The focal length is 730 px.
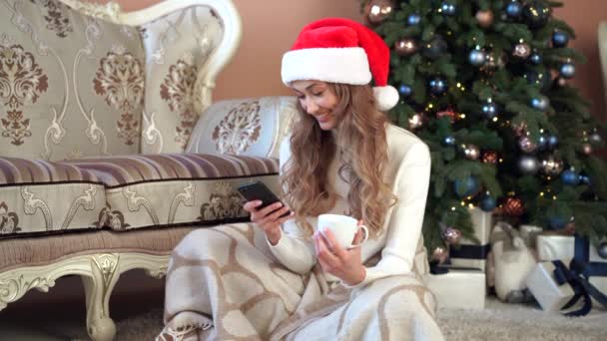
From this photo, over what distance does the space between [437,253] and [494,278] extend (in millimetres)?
309

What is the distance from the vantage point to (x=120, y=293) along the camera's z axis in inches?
98.0

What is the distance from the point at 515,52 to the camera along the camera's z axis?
243cm

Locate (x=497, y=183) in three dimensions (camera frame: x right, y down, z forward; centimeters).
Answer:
(62, 4, 231)

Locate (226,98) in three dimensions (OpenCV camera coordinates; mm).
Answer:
(-337, -315, 3170)

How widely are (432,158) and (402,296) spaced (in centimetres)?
118

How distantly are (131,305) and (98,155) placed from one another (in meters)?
0.49

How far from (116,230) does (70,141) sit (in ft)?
2.19

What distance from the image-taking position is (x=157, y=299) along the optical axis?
2373mm

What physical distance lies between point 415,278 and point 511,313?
1.07 metres

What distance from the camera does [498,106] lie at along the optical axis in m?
2.39

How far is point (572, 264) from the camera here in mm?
2375

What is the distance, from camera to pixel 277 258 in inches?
60.0

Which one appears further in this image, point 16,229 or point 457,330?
point 457,330

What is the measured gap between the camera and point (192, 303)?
1.46 m

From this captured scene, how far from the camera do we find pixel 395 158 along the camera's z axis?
1491mm

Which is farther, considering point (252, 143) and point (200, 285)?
point (252, 143)

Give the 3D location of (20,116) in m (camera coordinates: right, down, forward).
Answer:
(-0.84, -0.16, 2.17)

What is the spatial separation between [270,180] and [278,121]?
195mm

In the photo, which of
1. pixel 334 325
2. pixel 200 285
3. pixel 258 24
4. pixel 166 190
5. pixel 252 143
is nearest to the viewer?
pixel 334 325

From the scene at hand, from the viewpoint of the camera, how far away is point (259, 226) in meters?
1.49

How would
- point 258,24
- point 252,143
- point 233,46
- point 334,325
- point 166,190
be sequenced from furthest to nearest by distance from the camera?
point 258,24 > point 233,46 > point 252,143 > point 166,190 > point 334,325
